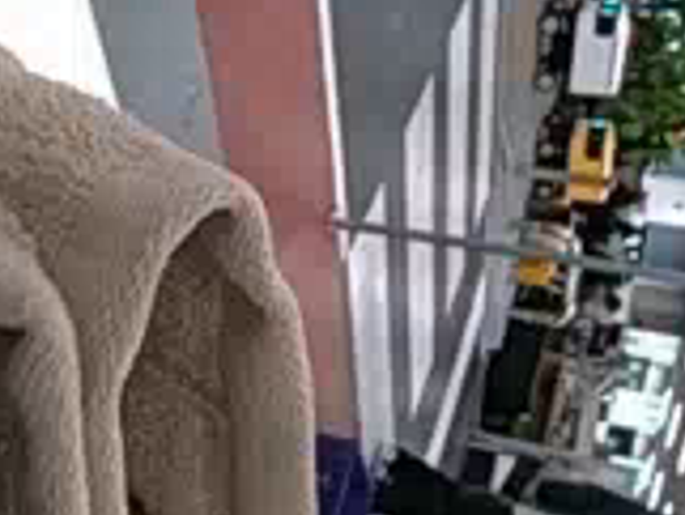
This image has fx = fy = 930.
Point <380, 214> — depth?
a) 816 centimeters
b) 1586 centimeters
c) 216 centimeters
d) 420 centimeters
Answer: d
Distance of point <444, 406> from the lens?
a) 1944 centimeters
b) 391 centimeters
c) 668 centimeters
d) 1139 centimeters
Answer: c
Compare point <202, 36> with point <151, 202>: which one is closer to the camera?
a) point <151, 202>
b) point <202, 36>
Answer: a
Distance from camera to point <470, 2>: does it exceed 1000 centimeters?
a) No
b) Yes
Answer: a
